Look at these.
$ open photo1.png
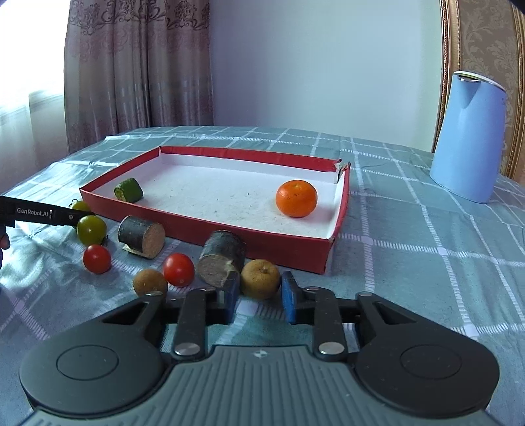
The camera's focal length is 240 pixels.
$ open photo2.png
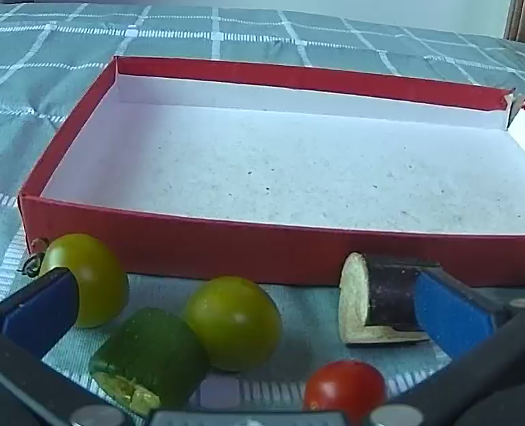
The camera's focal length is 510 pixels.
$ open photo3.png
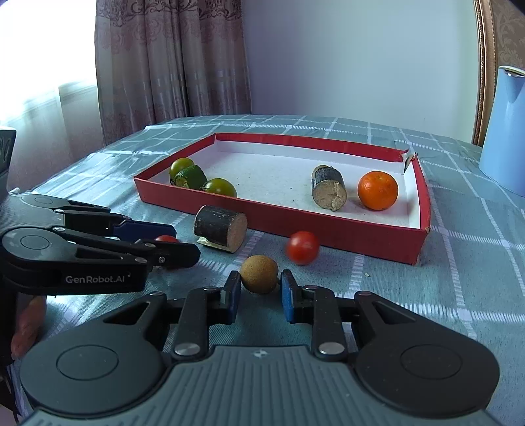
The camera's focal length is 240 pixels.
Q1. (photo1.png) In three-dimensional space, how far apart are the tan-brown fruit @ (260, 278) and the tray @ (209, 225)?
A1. About 8.0 cm.

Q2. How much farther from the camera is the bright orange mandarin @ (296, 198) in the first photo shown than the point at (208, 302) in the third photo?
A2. 15.5 cm.

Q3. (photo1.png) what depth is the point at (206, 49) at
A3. About 116.3 cm.

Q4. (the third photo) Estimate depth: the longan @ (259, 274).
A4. About 13.5 cm.

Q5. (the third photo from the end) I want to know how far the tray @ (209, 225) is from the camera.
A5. About 20.0 cm.

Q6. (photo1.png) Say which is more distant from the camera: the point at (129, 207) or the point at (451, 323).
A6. The point at (129, 207).

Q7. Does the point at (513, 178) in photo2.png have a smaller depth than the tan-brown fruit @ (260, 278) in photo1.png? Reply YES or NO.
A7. NO.

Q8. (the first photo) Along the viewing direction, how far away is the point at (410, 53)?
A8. About 70.2 cm.

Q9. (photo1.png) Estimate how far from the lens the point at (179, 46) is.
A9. About 103.0 cm.

